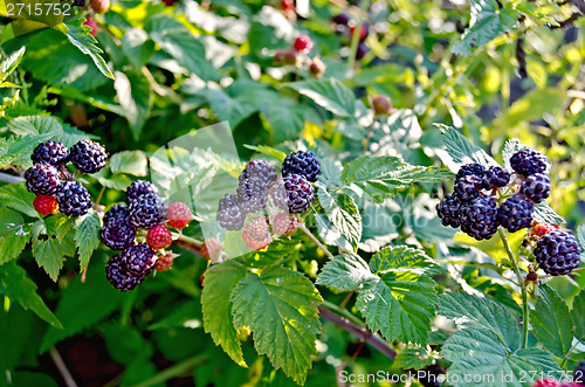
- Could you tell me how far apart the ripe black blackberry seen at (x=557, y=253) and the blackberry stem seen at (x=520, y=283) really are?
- About 18 mm, straight-line.
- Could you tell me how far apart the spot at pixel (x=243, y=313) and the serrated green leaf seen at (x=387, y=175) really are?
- About 67 mm, straight-line.
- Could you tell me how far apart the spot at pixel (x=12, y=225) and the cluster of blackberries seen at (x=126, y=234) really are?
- About 43 mm, straight-line.
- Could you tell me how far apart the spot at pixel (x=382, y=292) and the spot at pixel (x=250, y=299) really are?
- About 45 mm, straight-line.
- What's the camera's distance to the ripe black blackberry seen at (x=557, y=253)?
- About 226 mm.
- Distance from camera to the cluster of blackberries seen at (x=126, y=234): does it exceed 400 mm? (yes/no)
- no
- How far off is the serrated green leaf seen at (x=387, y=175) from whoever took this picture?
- Estimated at 240 mm.
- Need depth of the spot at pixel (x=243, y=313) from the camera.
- Its depth is about 238 mm.
